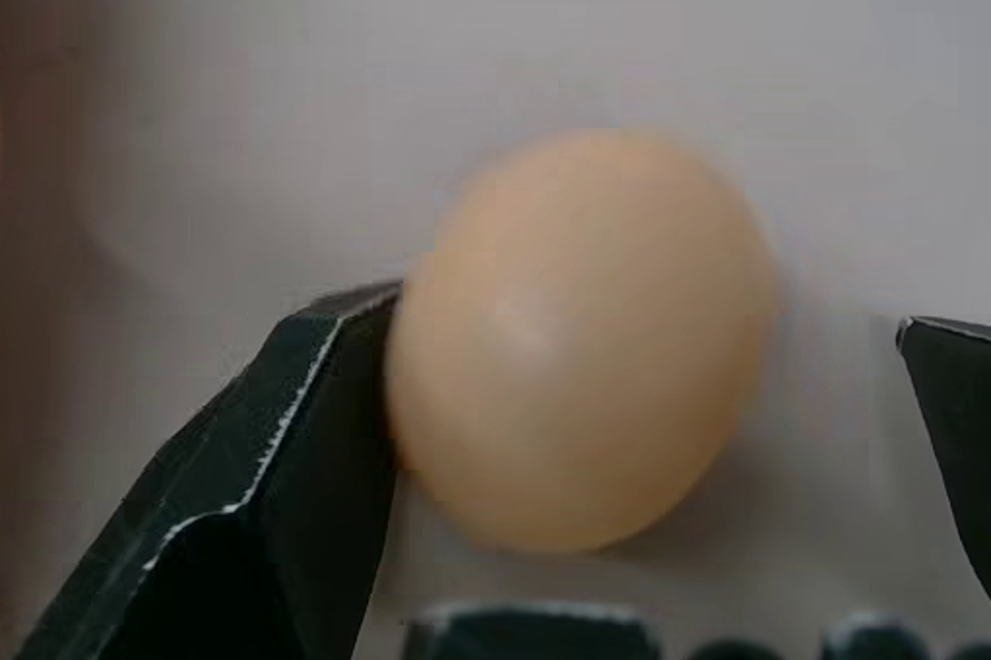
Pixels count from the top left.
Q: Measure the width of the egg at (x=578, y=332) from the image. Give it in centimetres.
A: 4
